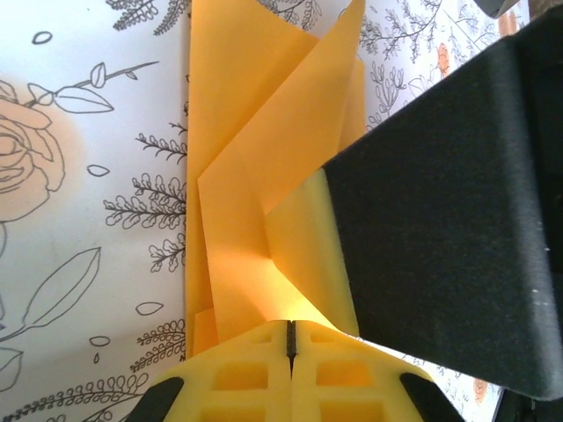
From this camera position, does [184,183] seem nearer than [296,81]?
Yes

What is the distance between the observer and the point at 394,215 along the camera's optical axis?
61mm

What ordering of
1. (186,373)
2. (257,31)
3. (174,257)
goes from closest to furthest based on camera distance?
(186,373)
(174,257)
(257,31)

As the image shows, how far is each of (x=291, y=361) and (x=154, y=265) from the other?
0.045m

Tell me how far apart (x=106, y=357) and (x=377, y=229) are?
0.231 ft

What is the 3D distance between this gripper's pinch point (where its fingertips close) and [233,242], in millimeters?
31

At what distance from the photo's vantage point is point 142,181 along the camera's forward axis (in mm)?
88

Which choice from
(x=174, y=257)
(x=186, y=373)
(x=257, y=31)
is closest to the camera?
(x=186, y=373)

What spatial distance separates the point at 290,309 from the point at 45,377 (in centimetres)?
6.7

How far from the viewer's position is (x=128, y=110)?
0.282 feet

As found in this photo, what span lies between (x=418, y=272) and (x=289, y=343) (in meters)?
0.033

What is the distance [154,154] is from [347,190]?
0.175ft

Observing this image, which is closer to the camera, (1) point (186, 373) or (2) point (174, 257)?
(1) point (186, 373)

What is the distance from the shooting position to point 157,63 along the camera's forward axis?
0.300 ft

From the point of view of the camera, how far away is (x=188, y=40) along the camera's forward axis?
9.8cm

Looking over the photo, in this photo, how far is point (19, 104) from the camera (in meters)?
0.071

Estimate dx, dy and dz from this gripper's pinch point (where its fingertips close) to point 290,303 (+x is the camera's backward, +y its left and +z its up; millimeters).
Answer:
(-20, 0, 4)

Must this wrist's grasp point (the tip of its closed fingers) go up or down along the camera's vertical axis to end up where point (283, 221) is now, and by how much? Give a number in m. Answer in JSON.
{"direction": "up", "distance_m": 0.032}

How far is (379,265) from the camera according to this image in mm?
66

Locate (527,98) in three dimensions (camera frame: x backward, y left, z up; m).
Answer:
(-0.047, -0.033, 0.015)

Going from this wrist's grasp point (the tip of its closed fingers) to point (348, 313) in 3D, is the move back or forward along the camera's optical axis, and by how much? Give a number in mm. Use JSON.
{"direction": "back", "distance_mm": 21}

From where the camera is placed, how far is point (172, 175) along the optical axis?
94mm

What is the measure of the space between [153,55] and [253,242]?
59 millimetres

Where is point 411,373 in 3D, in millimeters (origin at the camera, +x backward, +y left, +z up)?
(-63, -24, -30)

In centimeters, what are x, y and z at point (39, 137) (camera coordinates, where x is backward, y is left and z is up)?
(-7.3, 5.3, 1.6)

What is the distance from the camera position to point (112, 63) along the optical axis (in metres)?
0.083
